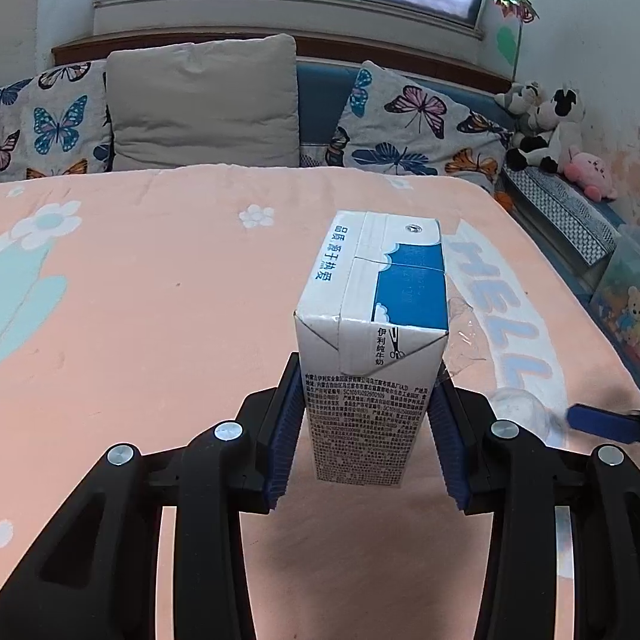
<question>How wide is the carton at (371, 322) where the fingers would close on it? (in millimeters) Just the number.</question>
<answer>37</answer>
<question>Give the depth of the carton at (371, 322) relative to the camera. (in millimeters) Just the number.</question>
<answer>86</answer>
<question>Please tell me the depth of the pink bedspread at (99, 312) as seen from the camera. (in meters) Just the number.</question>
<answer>0.240</answer>
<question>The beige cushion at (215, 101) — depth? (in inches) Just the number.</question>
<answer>35.4</answer>
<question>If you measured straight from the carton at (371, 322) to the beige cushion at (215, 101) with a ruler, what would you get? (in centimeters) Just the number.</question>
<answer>103.3</answer>
